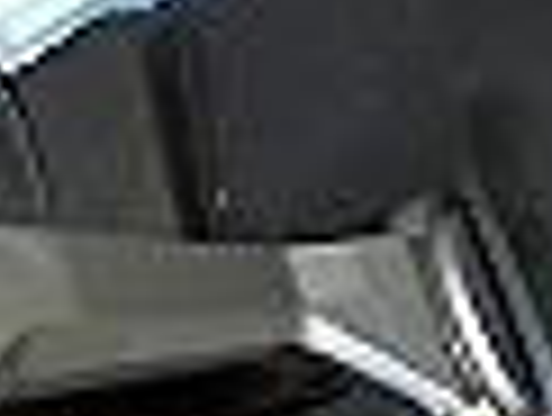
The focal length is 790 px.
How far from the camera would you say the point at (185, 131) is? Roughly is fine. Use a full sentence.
The point at (185, 131) sits 22 in from the camera.

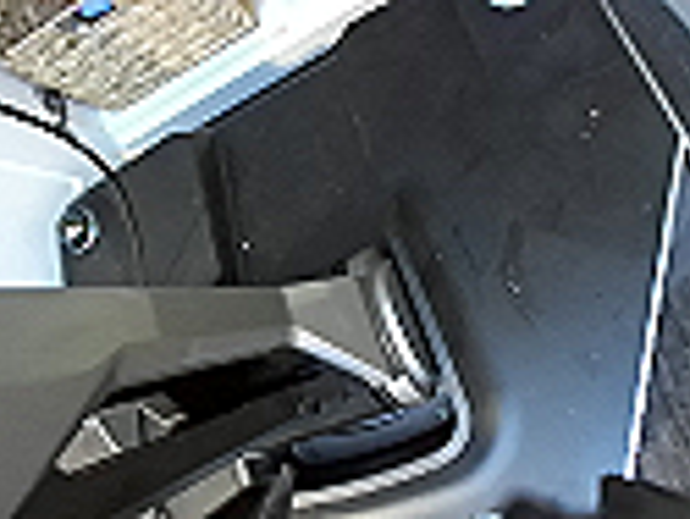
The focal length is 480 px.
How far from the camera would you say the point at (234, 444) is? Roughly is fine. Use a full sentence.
The point at (234, 444) sits 8 in from the camera.

